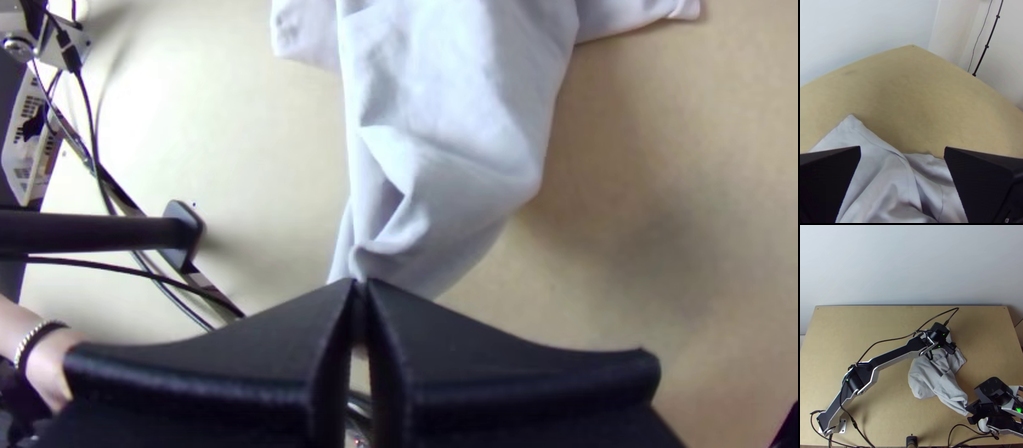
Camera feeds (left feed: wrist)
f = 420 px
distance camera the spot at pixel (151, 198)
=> 35cm or so.
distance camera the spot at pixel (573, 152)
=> 26cm or so.
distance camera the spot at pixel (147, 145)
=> 35cm or so.
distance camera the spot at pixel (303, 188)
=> 30cm or so.
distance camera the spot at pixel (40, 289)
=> 41cm or so.
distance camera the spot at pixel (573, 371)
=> 4cm or so.
